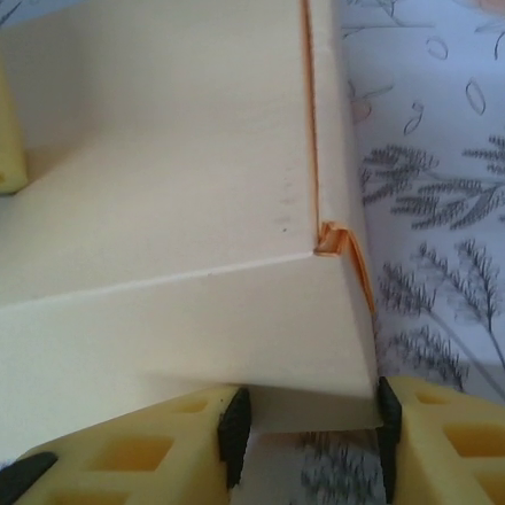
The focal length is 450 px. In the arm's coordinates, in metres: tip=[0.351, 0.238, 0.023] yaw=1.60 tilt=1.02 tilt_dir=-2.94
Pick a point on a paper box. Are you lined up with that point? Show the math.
Paper box: pixel (177, 253)
Going straight down, the gripper lands at: (309, 400)
Gap right in the image ≈ -0.014 m
Gap up in the image ≈ 0.019 m
Image right, in the arm's axes = (cos(yaw), sin(yaw)) = (cos(1.60), sin(1.60)) = (-0.029, 1.000)
Image up, in the arm's axes = (-sin(yaw), cos(yaw)) = (-1.000, -0.029)
Move = gap right · image right + gap up · image up = -0.014 · (-0.029, 1.000) + 0.019 · (-1.000, -0.029) = (-0.019, -0.015) m
Goal = tip + move = (0.351, 0.238) + (-0.019, -0.015) = (0.332, 0.223) m
Distance to move = √((-0.019)² + (-0.015)²) = 0.024 m
Lined up (within 0.02 m)? 0.024 ≥ 0.02, so no
